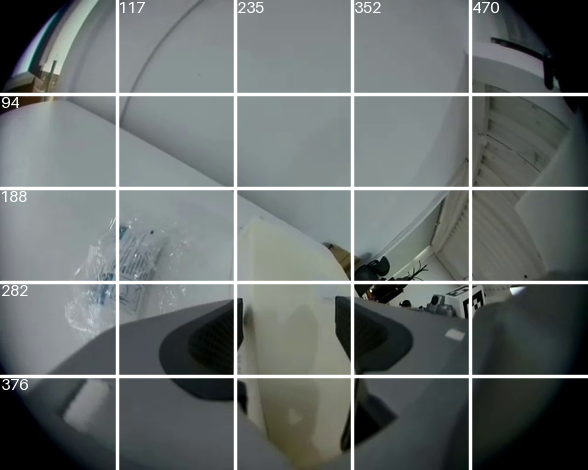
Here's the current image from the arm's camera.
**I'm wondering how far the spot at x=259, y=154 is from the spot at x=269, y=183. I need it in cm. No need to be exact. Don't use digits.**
ten centimetres

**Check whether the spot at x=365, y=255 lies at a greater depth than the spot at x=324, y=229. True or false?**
true

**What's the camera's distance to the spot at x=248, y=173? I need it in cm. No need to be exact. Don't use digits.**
forty-one centimetres

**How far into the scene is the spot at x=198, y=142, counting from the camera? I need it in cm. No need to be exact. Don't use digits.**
twenty-nine centimetres

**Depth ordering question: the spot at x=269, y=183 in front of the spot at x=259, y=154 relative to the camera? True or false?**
false

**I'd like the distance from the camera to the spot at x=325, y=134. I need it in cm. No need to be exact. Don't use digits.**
forty centimetres

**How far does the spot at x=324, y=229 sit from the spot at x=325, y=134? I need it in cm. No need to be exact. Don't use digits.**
forty-four centimetres

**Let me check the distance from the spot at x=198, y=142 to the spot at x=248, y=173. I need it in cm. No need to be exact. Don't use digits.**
seventeen centimetres

